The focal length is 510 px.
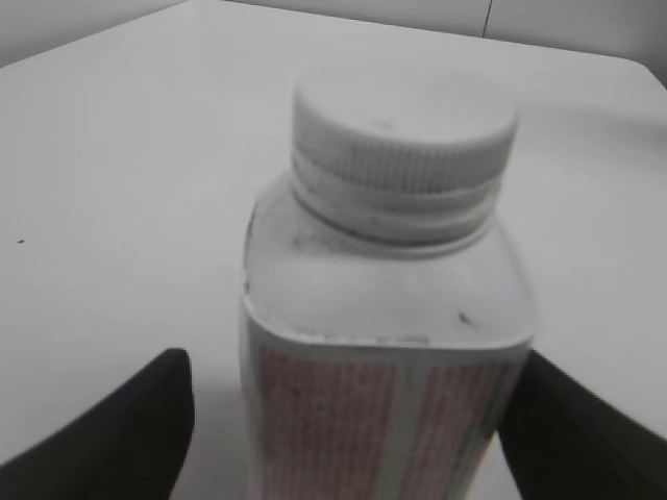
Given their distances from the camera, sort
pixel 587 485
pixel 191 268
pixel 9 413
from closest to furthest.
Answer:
pixel 587 485 → pixel 9 413 → pixel 191 268

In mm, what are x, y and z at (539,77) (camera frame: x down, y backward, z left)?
(-155, -504, -198)

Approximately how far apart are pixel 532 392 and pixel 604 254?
20.8 centimetres

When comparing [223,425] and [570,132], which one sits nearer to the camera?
[223,425]

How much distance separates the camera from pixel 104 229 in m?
0.244

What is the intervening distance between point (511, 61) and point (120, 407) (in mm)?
530

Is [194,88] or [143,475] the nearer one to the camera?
[143,475]

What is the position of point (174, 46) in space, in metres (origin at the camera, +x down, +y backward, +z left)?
(-0.173, -0.469, 0.147)

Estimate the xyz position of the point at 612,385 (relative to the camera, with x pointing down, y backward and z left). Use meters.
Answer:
(0.059, -0.201, -0.107)

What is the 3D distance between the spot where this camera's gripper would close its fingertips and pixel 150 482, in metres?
0.046

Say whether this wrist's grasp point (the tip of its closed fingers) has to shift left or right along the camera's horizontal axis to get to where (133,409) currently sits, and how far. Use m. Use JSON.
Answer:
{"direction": "left", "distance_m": 0.037}

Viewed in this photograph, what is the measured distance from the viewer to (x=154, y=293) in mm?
216

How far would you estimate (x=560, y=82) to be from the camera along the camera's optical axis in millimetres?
501

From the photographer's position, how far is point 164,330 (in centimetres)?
20.0

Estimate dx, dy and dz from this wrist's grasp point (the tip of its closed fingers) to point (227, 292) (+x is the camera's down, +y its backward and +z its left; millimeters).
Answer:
(-8, -100, 49)

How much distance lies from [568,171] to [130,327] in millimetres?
289

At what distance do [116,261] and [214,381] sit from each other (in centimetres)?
8.1

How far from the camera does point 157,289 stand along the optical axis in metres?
0.218

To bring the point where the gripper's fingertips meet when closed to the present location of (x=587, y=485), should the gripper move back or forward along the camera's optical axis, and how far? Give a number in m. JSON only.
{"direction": "back", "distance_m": 0.041}

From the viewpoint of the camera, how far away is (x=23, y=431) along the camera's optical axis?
16.2 centimetres

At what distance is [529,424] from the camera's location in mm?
99

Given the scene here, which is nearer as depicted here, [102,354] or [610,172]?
[102,354]

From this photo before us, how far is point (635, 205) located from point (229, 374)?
27.6 centimetres

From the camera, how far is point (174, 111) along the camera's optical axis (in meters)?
0.353

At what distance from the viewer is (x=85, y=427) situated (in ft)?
0.277

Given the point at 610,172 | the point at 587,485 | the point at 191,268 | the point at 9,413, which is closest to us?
the point at 587,485
